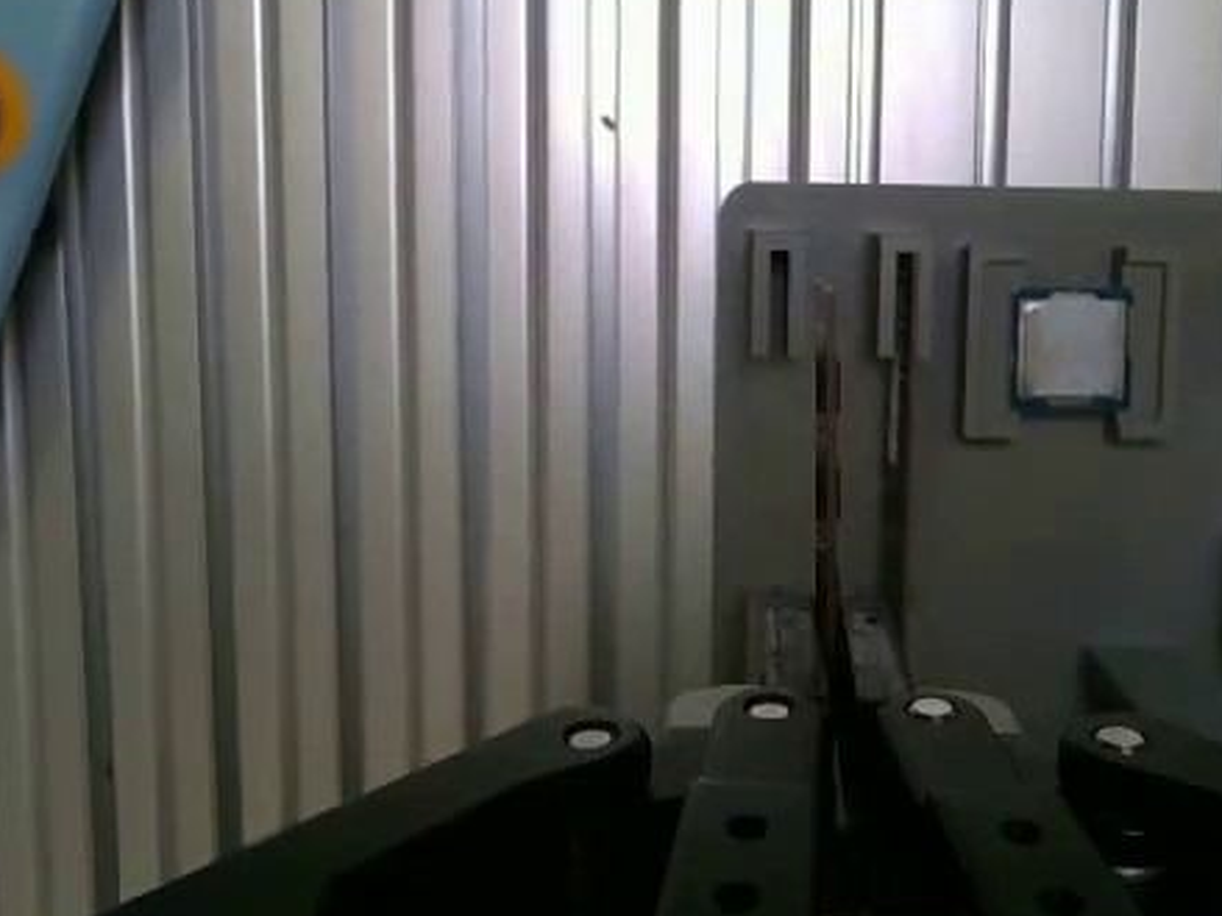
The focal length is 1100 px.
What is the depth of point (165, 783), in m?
0.346
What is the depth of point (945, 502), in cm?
33.7
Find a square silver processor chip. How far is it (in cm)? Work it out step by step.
Location: (1067, 329)
Opposite edges: (1073, 293), (1073, 407)
Size in pixels = 407 - 293 = 114 px
True size ≈ 3.4 cm
Depth = focal length * true size / size in pixels = 1100 * 3.4 / 114 = 32.8 cm
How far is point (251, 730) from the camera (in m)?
0.344
